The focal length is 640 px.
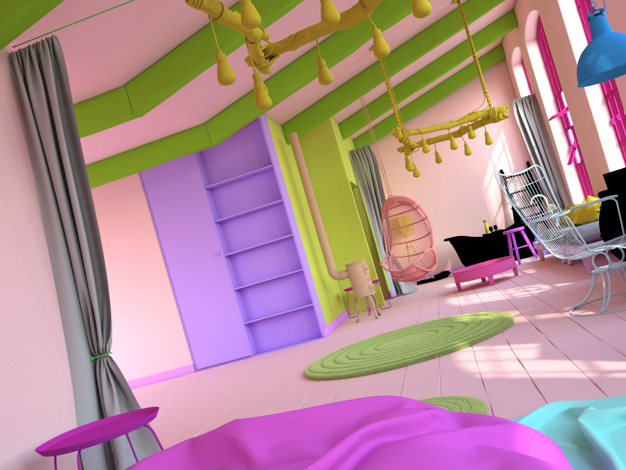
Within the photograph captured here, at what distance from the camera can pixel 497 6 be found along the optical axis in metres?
10.3

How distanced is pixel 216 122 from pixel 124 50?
252 centimetres

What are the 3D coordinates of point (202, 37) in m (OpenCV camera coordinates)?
(-0.96, -1.70, 5.56)

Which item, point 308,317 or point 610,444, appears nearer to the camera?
point 610,444

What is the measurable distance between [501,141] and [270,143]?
6.37m

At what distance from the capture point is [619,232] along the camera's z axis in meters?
5.99

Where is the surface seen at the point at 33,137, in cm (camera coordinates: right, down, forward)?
(-173, -60, 395)

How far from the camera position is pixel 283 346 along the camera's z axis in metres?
8.53

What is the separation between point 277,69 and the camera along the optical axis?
24.4ft

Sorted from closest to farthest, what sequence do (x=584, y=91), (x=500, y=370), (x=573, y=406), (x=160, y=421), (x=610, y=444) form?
1. (x=610, y=444)
2. (x=573, y=406)
3. (x=500, y=370)
4. (x=160, y=421)
5. (x=584, y=91)

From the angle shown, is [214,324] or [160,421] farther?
[214,324]

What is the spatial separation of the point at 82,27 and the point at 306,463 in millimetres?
3858

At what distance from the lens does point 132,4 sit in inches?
184

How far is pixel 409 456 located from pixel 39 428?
2455 millimetres

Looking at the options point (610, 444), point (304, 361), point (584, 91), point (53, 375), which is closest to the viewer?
point (610, 444)

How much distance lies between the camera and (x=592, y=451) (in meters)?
2.29

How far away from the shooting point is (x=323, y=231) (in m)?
9.01

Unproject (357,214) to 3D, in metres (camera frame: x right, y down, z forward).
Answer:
(0.72, -0.32, 10.36)

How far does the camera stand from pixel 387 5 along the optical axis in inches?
287

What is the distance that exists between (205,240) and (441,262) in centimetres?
632

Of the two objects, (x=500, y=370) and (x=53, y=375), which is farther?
(x=500, y=370)

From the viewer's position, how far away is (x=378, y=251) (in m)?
11.8

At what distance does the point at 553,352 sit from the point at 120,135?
5.18m
